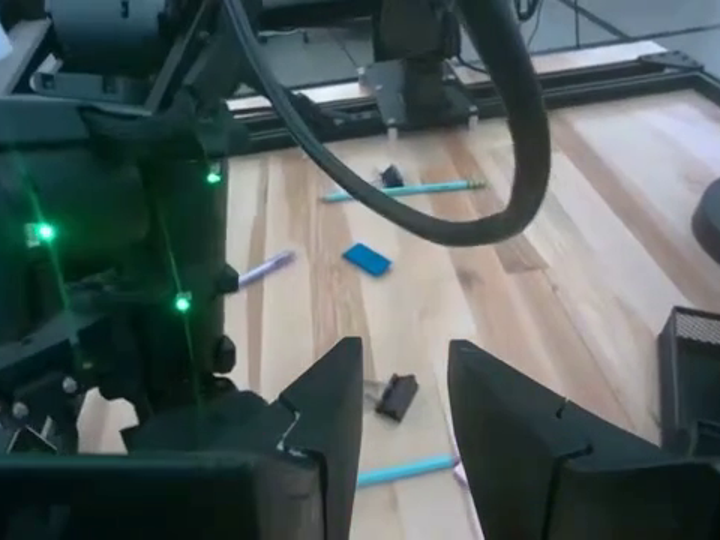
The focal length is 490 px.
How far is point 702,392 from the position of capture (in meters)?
0.329

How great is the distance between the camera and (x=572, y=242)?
46.0 centimetres

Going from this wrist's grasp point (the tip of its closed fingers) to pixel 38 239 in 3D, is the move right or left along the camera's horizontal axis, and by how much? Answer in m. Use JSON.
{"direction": "left", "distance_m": 0.113}

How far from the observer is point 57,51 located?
194 millimetres

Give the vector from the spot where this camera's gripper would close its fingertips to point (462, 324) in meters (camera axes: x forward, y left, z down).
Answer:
(0.291, -0.074, 0.026)

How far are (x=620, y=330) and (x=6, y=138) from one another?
40.1 centimetres

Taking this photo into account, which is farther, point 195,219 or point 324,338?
point 324,338

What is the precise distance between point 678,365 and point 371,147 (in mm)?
424

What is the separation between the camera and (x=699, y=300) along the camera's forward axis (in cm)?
39.4

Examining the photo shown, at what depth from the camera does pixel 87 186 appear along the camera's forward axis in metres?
0.168

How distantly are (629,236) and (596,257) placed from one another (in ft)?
0.158

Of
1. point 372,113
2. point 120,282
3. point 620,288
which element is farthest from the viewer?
point 372,113

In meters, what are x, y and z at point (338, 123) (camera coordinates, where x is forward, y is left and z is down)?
(0.637, 0.029, -0.191)

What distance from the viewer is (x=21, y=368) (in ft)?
0.648

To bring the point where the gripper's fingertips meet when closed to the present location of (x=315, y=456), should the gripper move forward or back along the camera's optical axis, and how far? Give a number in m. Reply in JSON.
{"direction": "back", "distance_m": 0.051}

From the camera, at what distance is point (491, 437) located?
7.9cm

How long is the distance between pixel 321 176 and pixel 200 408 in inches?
15.80

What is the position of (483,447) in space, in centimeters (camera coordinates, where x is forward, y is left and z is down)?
(8.3, -2.1, 3.0)

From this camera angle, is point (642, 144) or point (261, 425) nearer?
point (261, 425)

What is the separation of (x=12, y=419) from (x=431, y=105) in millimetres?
561

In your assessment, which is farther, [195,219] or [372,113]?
[372,113]

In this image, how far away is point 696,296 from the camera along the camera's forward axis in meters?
0.398

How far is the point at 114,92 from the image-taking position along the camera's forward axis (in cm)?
18.3

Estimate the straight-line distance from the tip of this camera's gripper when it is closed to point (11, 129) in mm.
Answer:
139

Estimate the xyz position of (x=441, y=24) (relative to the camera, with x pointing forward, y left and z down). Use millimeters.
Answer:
(558, -94, -282)

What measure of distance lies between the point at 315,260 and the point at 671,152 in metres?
0.427

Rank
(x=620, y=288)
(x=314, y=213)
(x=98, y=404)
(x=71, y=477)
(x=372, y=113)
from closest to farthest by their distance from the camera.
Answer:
(x=71, y=477) < (x=98, y=404) < (x=620, y=288) < (x=314, y=213) < (x=372, y=113)
